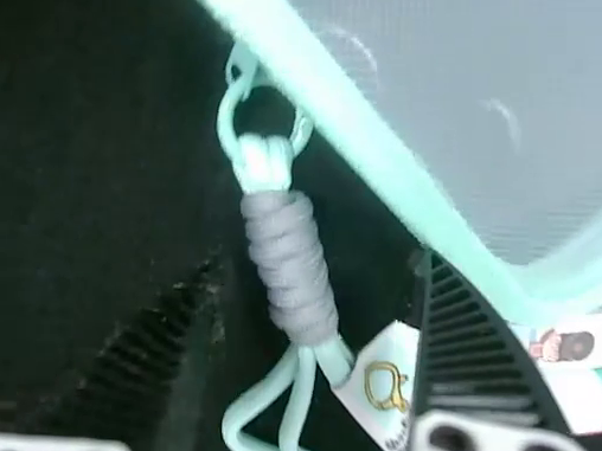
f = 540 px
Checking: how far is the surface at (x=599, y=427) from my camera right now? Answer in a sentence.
It's about 6.5in away.

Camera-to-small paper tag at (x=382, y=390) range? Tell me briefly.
5.8in or so.

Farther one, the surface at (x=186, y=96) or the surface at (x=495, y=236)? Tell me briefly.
The surface at (x=495, y=236), by depth.

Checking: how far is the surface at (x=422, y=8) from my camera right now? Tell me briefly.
5.0in from the camera.

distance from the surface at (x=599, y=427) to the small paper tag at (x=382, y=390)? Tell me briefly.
Roughly 2.7in.

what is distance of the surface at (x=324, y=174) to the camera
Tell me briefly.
5.5in, roughly.

